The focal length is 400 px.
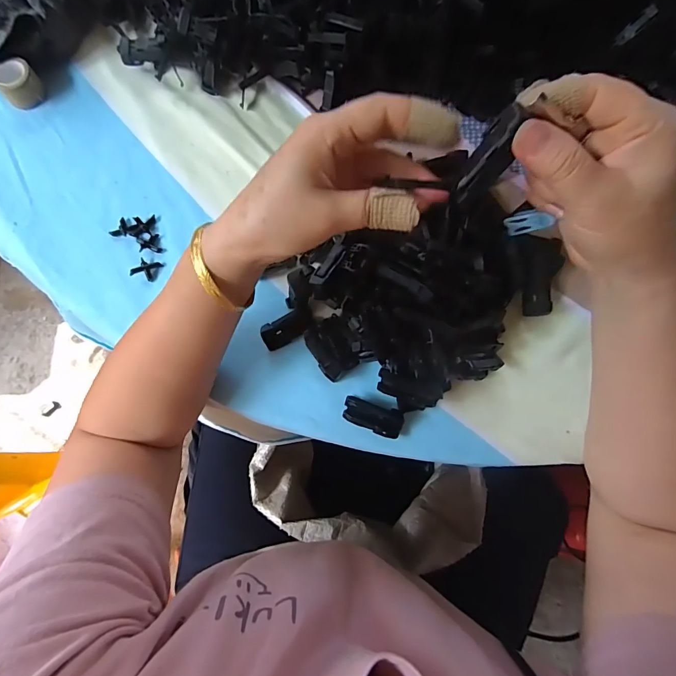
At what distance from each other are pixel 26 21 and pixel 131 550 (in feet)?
1.57

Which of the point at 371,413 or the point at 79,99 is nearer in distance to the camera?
the point at 371,413

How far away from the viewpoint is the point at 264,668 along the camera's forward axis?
0.19m

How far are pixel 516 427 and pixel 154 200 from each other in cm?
37.6

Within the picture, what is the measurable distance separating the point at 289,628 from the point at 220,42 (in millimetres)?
460

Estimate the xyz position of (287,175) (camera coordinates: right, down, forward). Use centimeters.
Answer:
(-2.7, -8.2, 20.8)

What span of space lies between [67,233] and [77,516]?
267mm

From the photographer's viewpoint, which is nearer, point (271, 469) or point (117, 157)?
point (117, 157)

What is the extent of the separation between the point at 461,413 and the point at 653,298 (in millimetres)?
151

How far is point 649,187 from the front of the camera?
195 mm

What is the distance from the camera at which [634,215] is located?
7.69 inches

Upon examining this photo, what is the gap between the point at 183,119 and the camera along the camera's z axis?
39.4cm

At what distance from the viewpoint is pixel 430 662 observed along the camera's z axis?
22.1 cm

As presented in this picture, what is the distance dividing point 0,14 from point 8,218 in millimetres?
198

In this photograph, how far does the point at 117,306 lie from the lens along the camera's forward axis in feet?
1.15

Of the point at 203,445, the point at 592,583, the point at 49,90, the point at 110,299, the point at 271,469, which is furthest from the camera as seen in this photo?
the point at 203,445

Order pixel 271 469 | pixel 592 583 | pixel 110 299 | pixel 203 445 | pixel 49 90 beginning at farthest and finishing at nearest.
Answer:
1. pixel 203 445
2. pixel 271 469
3. pixel 49 90
4. pixel 110 299
5. pixel 592 583

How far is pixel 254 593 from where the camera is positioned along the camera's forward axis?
0.25 m

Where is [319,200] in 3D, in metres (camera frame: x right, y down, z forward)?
(-0.011, -0.071, 0.211)

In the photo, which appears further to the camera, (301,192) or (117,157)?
(117,157)

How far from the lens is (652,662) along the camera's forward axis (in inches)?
8.50

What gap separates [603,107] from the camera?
0.20m

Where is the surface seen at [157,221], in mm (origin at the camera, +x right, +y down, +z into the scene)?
(-167, -106, 366)
